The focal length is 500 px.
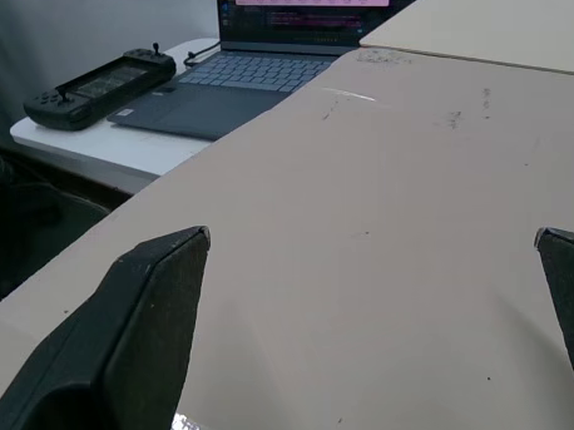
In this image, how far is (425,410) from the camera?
11.1 centimetres

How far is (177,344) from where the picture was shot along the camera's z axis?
0.284 ft

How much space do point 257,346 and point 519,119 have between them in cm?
15.6

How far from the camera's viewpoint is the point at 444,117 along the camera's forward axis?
223 mm

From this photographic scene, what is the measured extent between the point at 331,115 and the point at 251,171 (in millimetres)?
57

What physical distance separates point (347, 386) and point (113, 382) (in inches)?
2.73

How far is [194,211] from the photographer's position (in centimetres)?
18.8

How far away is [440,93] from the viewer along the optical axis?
0.795 ft

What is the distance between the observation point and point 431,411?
0.110 metres

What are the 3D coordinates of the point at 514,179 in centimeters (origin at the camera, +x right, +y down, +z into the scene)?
(8.4, -1.3, 17.6)

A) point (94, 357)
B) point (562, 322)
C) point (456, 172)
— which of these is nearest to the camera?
point (94, 357)

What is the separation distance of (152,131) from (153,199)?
0.411 metres

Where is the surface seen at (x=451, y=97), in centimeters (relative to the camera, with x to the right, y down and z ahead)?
(8.1, -5.8, 23.8)

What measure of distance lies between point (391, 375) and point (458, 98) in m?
0.162

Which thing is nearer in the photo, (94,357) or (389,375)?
(94,357)

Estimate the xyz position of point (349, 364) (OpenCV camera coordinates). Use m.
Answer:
(0.016, 0.037, 0.124)

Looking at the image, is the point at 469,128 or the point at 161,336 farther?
the point at 469,128

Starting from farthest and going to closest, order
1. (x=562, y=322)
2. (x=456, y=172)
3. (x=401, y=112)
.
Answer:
(x=401, y=112) → (x=456, y=172) → (x=562, y=322)

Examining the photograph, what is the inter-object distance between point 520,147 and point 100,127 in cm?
53.8

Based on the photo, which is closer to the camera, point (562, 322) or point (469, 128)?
point (562, 322)

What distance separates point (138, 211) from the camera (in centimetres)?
19.4

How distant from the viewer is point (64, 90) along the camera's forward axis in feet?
2.180

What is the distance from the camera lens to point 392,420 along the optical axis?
110 millimetres
